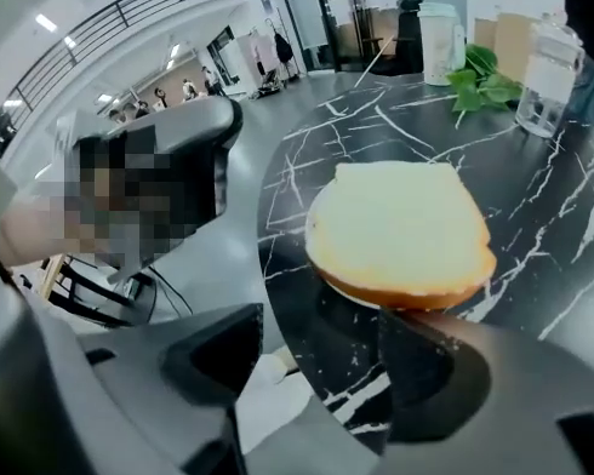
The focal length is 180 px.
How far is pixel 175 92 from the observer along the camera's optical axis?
3733mm

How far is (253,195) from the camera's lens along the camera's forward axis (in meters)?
1.520

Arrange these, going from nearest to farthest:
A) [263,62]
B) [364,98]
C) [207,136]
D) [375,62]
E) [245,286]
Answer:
[207,136]
[364,98]
[245,286]
[375,62]
[263,62]

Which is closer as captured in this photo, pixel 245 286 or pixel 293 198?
pixel 293 198

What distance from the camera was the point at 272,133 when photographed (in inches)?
81.03

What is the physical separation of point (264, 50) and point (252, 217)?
3.843 meters

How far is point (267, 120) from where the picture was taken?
2353 mm

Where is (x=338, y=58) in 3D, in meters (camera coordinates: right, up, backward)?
(0.742, 3.457, -2.525)

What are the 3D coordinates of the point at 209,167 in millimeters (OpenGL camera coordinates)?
(-71, 54, -134)

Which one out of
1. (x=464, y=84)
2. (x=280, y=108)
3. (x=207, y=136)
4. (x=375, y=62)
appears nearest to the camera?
(x=207, y=136)

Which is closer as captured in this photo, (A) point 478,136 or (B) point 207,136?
(B) point 207,136

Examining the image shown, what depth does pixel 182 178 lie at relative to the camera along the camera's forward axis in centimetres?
11.9

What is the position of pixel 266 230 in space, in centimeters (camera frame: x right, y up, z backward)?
(-3.4, 0.7, -20.1)

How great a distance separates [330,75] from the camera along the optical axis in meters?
2.883

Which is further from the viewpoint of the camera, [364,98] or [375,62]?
[375,62]

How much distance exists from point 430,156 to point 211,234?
151.3 centimetres

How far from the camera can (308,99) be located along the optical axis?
233.4 cm

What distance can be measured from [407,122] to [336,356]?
318mm

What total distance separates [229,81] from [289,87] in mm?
2051

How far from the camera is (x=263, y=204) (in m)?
0.228

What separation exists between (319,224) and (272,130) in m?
2.405

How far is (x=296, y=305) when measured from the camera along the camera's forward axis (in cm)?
14.7

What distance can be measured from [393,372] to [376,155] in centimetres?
22.3
